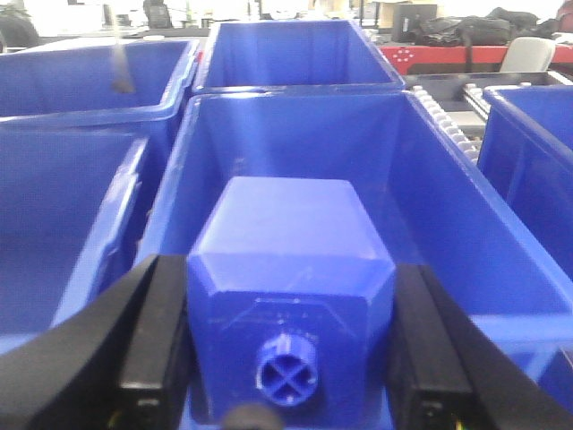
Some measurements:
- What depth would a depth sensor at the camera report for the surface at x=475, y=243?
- Roughly 0.466 metres from the viewpoint.
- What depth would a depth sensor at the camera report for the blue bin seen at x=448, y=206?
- It's about 0.532 metres away.
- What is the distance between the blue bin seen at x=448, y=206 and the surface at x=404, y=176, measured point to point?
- Around 0.156 metres, point to point.
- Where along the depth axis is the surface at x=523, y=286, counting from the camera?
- It's about 0.385 metres away.
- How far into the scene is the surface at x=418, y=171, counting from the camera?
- About 0.623 metres from the camera.
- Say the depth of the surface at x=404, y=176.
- The camera is 0.681 metres from the surface at x=404, y=176.
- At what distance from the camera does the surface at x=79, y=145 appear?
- The surface at x=79, y=145 sits about 0.586 metres away.
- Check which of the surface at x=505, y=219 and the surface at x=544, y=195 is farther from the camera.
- Looks like the surface at x=544, y=195.
